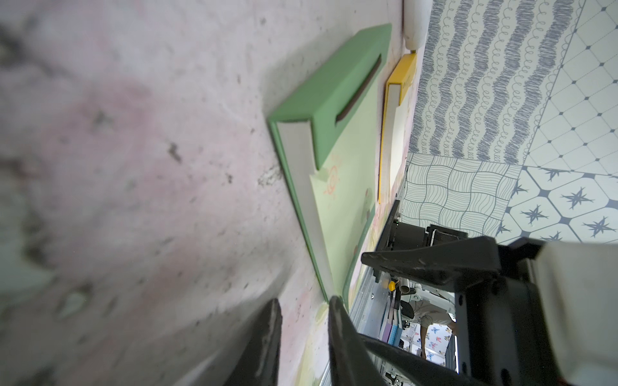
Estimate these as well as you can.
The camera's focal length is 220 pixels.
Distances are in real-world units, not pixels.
point column 524, row 160 distance from point column 499, row 309:
61.9 cm
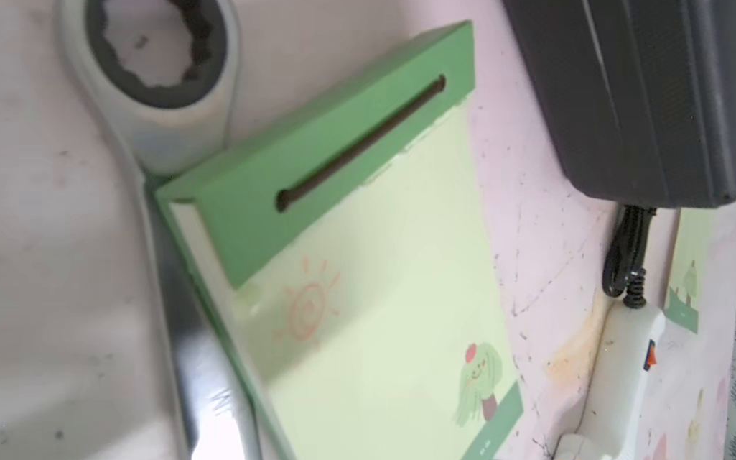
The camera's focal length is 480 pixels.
point column 478, row 371 distance from point column 207, row 113:
12.1 cm
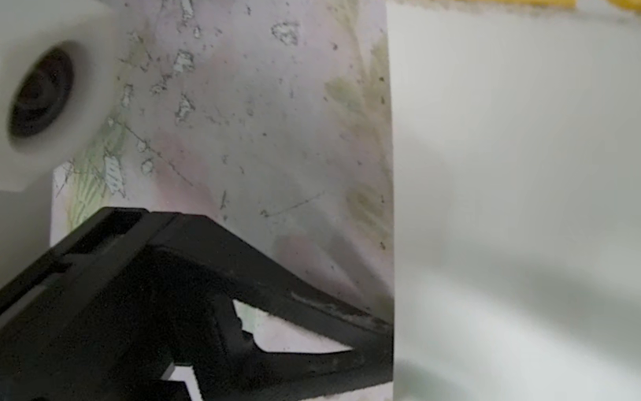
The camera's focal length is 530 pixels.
point column 112, row 174 distance from point column 164, row 0:
12.7 cm
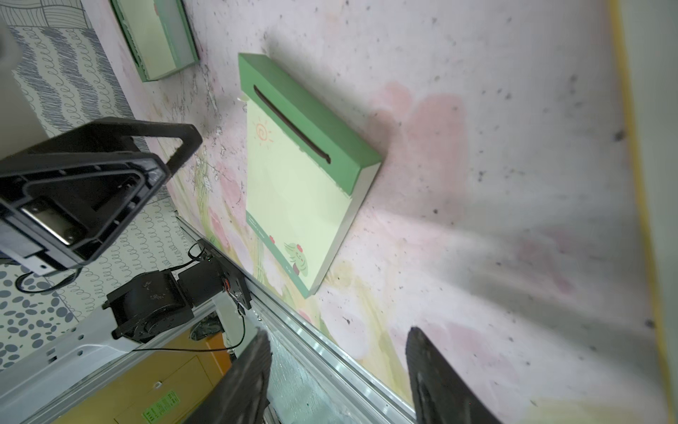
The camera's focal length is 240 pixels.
point column 610, row 279 distance from point column 488, row 224:
3.3 cm
